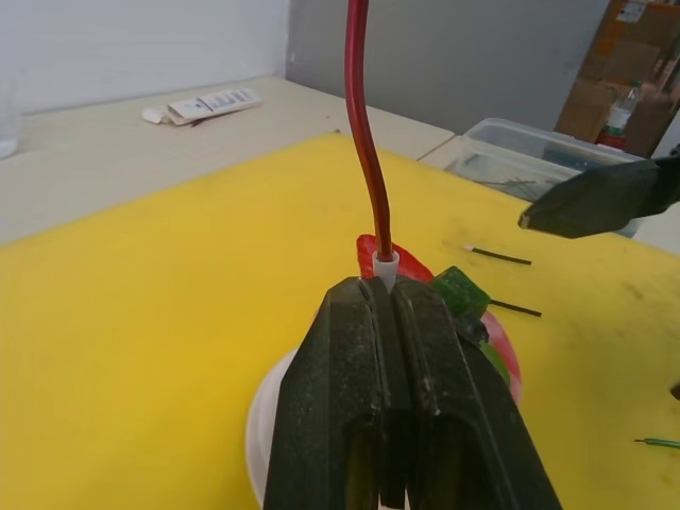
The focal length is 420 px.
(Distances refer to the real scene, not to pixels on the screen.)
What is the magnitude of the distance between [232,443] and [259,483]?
2.5 centimetres

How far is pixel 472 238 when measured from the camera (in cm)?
35.0

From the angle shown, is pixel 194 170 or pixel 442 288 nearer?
pixel 442 288

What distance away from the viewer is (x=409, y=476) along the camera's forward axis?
6.3 centimetres

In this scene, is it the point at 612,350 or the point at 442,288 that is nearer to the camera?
the point at 442,288

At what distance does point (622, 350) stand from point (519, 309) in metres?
0.066

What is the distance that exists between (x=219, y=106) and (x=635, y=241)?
20.72 inches

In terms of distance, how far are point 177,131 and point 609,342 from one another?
0.486m

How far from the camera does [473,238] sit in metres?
0.350

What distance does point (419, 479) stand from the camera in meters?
0.062

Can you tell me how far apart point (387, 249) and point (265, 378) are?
12.5 cm

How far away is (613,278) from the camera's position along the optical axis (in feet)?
1.085

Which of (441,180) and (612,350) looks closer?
(612,350)

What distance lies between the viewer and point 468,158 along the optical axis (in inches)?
18.37

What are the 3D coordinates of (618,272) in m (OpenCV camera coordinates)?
(0.232, 0.012, 0.341)

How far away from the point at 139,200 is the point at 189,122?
24.4 cm

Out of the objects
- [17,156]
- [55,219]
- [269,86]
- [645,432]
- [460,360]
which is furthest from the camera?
[269,86]

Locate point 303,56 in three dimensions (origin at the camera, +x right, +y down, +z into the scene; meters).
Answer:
(-0.072, -0.405, 0.835)

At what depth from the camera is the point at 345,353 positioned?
0.208 feet

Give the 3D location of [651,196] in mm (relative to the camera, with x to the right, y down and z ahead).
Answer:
(122, -24, 160)

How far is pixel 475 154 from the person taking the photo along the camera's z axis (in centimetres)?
46.0

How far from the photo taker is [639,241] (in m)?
0.394

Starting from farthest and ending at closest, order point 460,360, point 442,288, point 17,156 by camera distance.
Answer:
1. point 17,156
2. point 442,288
3. point 460,360
